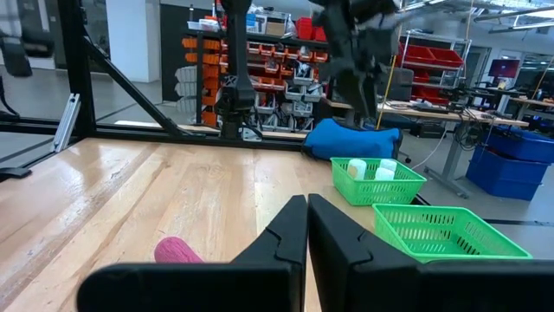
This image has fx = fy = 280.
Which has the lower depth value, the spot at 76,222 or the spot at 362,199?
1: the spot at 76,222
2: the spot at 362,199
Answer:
1
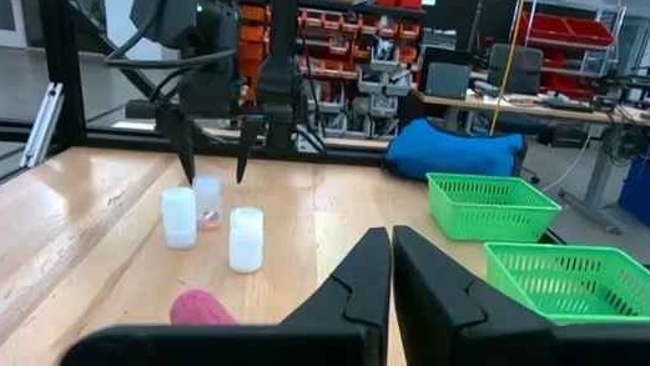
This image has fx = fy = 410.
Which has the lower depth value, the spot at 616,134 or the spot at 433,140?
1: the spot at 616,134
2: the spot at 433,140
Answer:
2
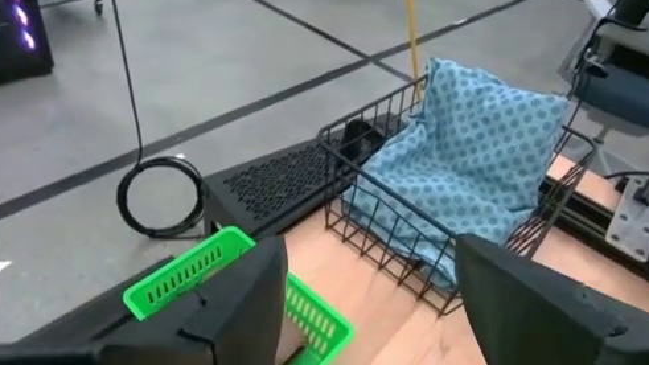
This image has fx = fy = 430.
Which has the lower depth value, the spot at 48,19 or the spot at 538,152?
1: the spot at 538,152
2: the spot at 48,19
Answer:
1
